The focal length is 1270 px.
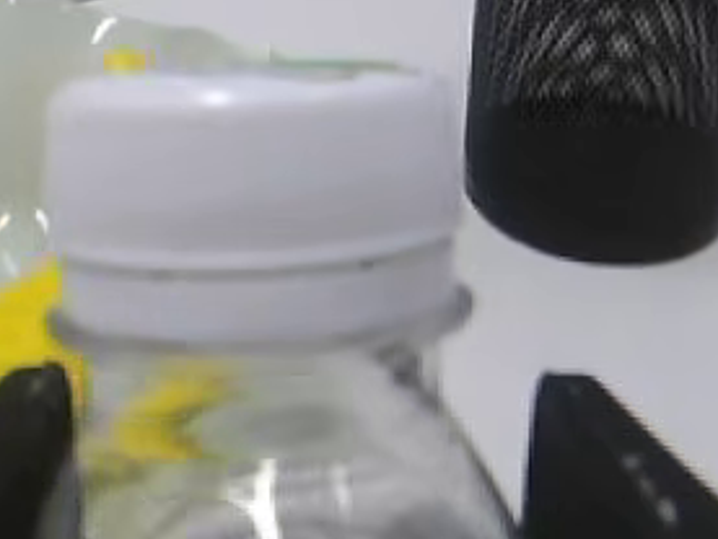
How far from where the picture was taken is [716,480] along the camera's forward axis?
293 mm

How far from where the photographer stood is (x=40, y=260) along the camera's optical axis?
0.342 m

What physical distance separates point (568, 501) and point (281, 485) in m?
0.024

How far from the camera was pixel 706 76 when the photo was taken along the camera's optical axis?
0.322 meters

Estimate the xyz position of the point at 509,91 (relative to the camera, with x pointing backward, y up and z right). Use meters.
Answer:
(-0.340, 0.047, 0.040)

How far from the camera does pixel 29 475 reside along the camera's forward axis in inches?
3.93

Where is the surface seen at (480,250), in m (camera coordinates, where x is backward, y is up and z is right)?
(-0.358, 0.006, 0.034)

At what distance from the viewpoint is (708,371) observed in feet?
1.051

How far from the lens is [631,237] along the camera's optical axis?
348 mm

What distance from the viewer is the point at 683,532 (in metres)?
0.092

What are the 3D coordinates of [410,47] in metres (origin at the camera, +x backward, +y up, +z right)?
(-0.445, 0.078, 0.018)

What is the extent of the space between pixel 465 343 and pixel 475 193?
0.060m

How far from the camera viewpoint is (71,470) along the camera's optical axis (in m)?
0.109

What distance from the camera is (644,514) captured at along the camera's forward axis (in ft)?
0.310
